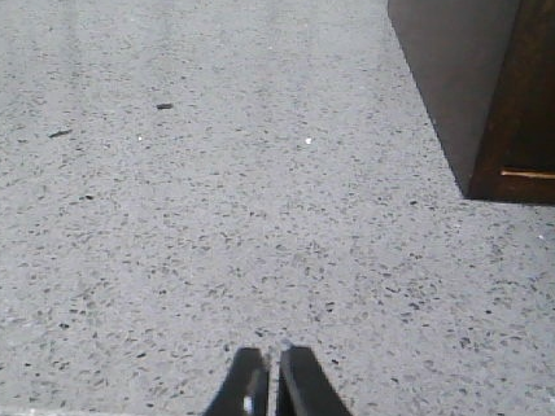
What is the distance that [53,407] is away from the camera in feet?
0.548

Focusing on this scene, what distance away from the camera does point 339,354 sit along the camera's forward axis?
18.8 cm

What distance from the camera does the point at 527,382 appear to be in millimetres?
184

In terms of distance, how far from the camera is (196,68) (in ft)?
1.181

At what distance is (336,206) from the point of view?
0.252 metres

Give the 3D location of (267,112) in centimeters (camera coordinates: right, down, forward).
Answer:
(-0.5, -4.8, 31.9)

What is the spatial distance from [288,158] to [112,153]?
0.249ft

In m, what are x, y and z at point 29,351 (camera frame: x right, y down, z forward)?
(-0.070, 0.041, 0.181)

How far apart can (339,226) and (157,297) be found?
0.075 meters

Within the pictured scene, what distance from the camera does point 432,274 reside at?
0.726 ft

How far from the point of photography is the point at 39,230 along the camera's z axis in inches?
8.95

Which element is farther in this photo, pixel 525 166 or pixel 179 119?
pixel 179 119

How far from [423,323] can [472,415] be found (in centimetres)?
3.5

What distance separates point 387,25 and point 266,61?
0.389 feet

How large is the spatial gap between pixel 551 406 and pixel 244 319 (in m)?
0.090

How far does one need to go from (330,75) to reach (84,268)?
204 mm

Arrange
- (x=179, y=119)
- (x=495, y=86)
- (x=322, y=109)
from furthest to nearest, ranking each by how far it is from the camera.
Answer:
(x=322, y=109), (x=179, y=119), (x=495, y=86)

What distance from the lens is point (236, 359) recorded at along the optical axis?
0.346 feet

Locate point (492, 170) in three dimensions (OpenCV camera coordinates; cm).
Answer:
(8.4, -1.5, 25.2)

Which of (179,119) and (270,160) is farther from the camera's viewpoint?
(179,119)

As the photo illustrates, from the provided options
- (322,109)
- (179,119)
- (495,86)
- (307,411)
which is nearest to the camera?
(307,411)

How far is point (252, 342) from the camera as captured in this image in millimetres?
189

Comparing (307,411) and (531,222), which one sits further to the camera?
(531,222)
